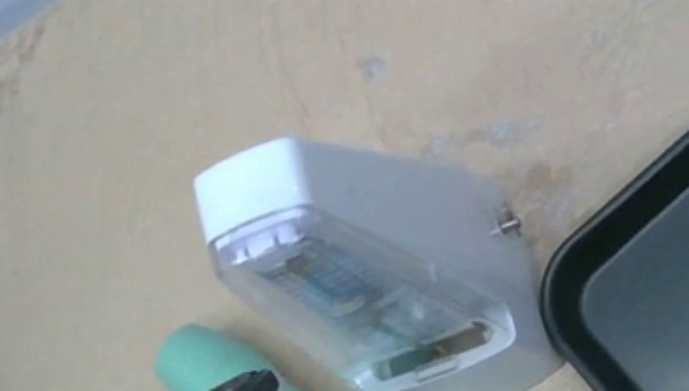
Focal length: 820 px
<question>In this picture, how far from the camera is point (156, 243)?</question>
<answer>53.0 centimeters.</answer>
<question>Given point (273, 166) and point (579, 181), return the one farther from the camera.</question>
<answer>Point (579, 181).</answer>
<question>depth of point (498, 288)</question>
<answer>35.0 centimeters.</answer>
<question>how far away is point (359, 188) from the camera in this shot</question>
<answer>28.2 centimeters.</answer>
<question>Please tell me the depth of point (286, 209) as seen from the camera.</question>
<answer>25.5 centimeters.</answer>
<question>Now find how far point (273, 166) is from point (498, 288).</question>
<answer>13.4 centimeters.</answer>
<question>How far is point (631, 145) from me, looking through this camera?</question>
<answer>41.1 centimeters.</answer>
